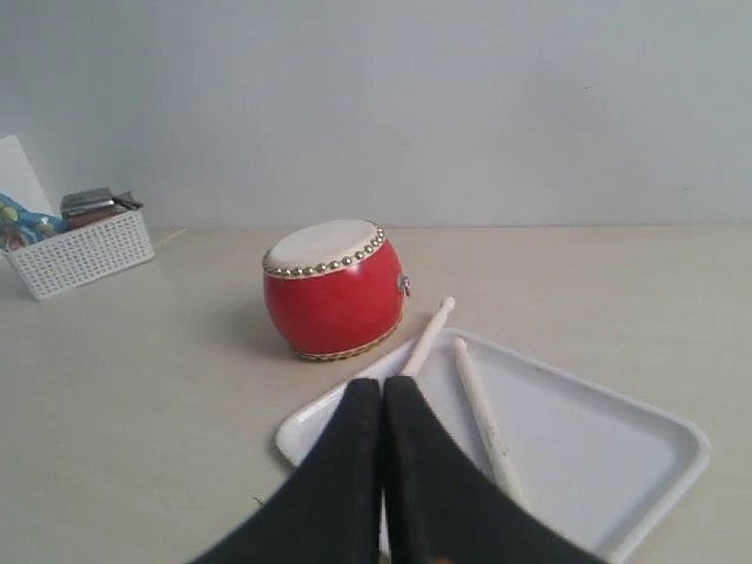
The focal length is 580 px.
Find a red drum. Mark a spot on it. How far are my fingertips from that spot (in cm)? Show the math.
Where the fingertips would meet: at (381, 422), depth ≈ 12.0 cm
Red drum: at (335, 282), depth ≈ 51.4 cm
Ahead = object depth - fingertip depth = 51.4 - 12.0 = 39.4 cm
Right of the fingertips ≈ -3.6 cm
Down from the fingertips ≈ -1.4 cm
Distance = √(ahead² + right² + down²) = √(39.4² + (-3.6)² + (-1.4)²) = 39.6 cm
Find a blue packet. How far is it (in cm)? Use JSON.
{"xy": [25, 228], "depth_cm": 92.4}
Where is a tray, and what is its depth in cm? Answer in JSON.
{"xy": [604, 461], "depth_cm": 37.3}
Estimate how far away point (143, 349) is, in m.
0.686
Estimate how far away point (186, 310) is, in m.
0.761
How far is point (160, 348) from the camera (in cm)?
67.6
